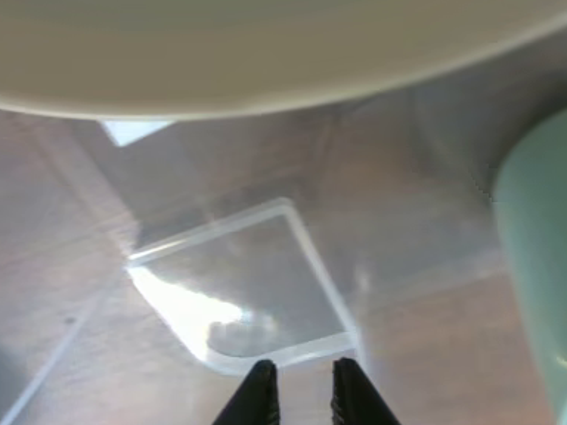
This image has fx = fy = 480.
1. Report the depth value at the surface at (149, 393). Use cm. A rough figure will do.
24 cm
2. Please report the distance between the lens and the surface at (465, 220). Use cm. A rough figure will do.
17 cm
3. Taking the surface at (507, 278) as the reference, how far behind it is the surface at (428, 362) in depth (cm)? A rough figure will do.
3 cm
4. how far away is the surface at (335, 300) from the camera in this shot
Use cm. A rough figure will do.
20 cm
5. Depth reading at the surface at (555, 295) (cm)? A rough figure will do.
10 cm
